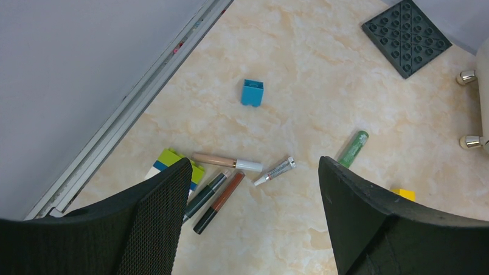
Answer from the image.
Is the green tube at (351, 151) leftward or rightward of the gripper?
Right
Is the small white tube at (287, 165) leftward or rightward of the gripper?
Right
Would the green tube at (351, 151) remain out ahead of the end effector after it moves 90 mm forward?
Yep
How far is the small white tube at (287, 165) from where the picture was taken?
400 mm
